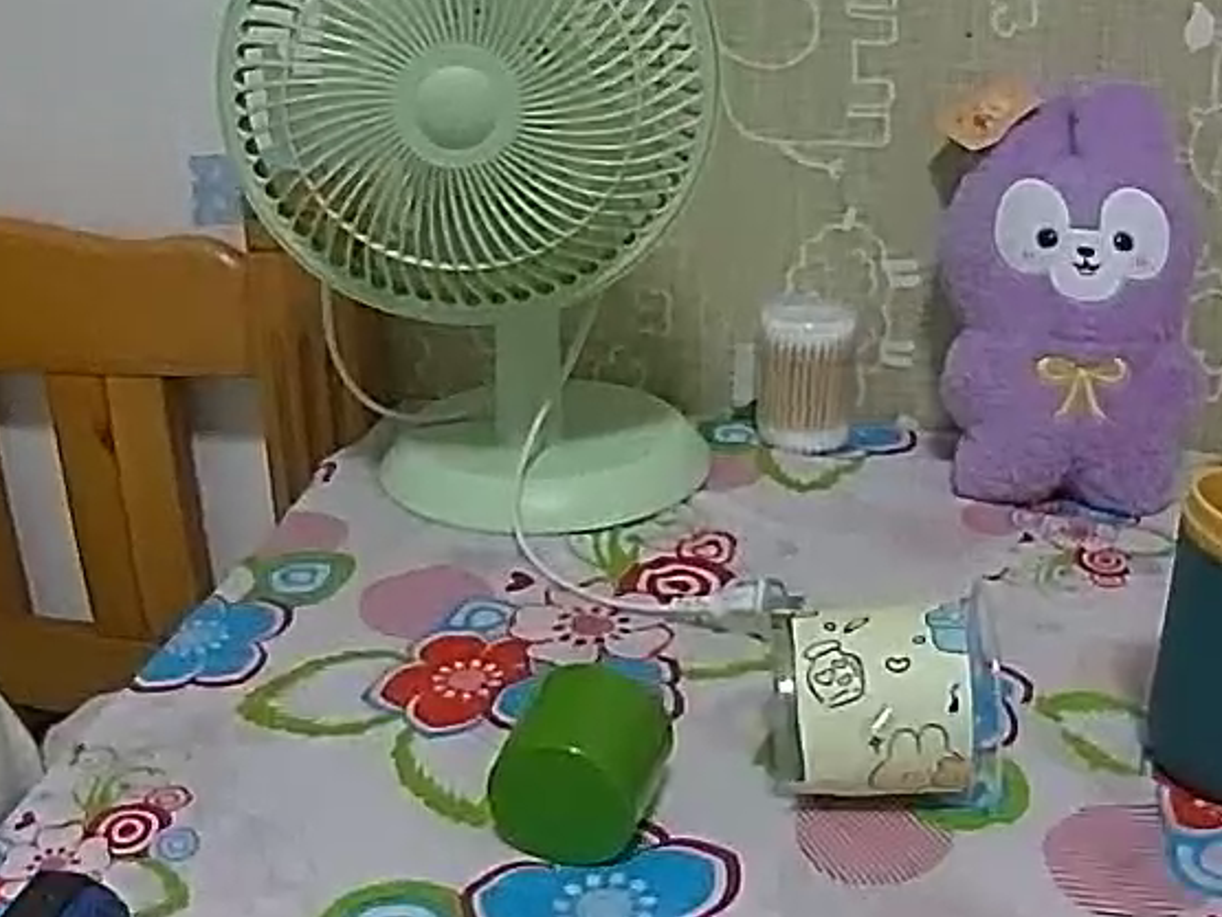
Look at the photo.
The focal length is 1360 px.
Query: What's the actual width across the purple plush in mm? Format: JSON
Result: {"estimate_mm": 125}
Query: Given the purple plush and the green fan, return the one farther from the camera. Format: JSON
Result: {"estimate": "purple plush"}
